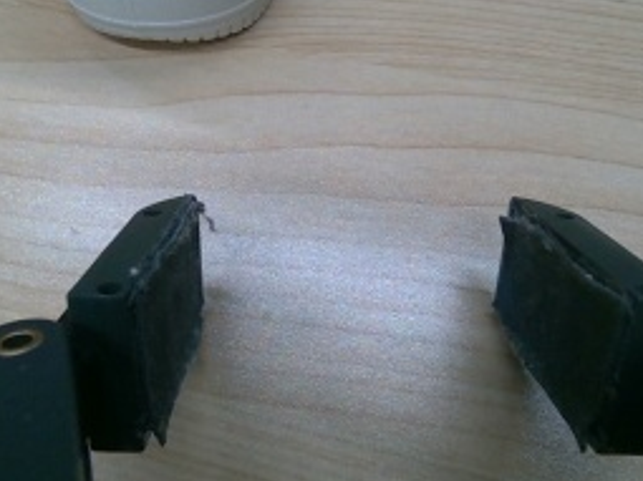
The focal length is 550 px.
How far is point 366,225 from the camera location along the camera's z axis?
0.12m

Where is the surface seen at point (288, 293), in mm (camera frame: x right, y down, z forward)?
(-7, 10, 109)

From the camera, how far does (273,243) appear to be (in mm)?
114

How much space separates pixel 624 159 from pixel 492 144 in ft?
0.10

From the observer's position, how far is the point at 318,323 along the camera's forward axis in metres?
0.11

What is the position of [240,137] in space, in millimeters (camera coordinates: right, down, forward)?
(-19, -24, 126)

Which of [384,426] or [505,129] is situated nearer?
[384,426]

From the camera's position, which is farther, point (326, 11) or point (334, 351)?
point (326, 11)

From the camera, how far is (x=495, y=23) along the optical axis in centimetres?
14.5

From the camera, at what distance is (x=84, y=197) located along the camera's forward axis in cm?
11.8

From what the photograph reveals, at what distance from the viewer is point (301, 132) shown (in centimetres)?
12.7

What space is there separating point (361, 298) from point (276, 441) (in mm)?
31

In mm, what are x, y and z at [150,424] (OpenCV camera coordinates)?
(-21, 23, 69)

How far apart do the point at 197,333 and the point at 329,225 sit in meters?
0.04

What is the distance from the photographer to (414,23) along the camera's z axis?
144 mm

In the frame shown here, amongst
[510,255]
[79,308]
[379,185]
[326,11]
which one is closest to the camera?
[79,308]

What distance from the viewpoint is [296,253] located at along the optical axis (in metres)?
0.11

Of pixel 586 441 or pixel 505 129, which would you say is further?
pixel 505 129

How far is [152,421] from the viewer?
69 mm

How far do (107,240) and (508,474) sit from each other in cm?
8.8

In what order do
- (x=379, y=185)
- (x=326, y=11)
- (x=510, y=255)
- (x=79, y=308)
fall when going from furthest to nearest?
(x=326, y=11), (x=379, y=185), (x=510, y=255), (x=79, y=308)

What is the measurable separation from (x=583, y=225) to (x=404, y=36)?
0.08m

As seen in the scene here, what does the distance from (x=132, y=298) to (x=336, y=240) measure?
0.188ft
